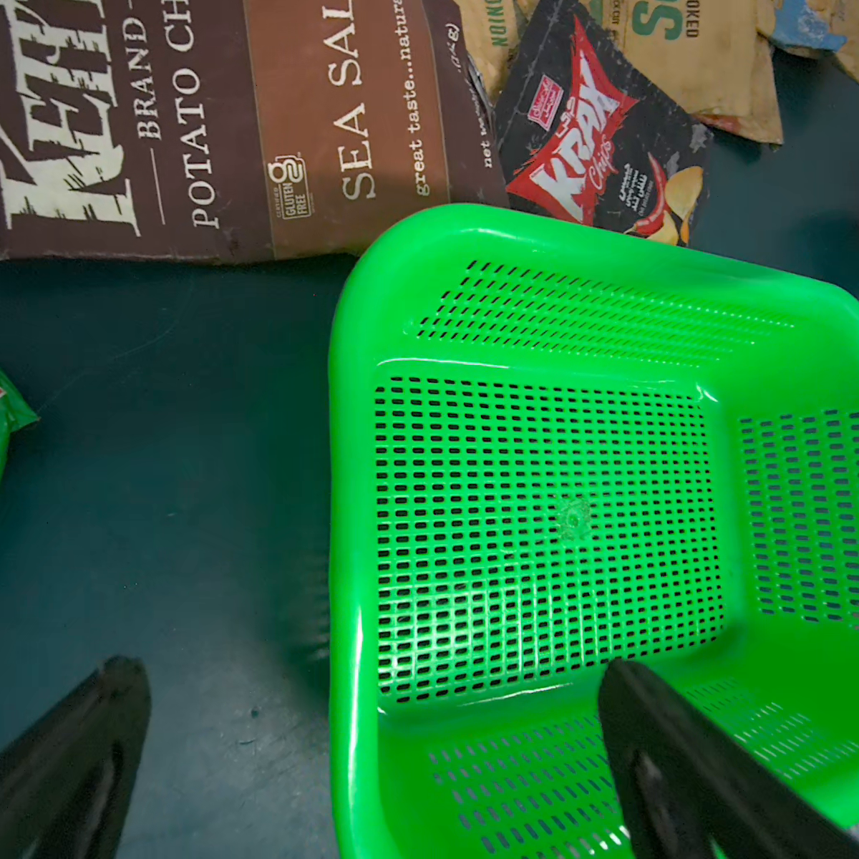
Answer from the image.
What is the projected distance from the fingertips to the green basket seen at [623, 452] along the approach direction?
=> approximately 21.9 cm
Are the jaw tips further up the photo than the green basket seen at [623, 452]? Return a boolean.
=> false
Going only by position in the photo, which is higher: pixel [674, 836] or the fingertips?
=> the fingertips
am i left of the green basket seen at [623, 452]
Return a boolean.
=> true
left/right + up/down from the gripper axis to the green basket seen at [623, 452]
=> right 16.9 cm, then down 7.9 cm
